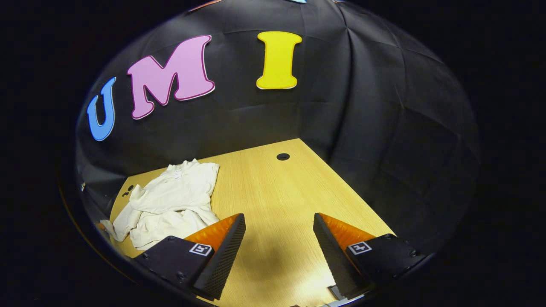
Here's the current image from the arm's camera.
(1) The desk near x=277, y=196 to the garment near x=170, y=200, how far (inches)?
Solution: approx. 14.7 in
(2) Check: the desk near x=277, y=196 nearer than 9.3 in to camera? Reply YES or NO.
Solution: NO
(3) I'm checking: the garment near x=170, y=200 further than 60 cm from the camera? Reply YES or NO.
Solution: NO
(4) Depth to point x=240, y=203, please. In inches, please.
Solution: approx. 14.8 in
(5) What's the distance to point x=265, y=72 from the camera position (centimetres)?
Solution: approx. 42.0 cm
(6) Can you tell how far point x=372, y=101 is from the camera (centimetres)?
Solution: approx. 43.5 cm
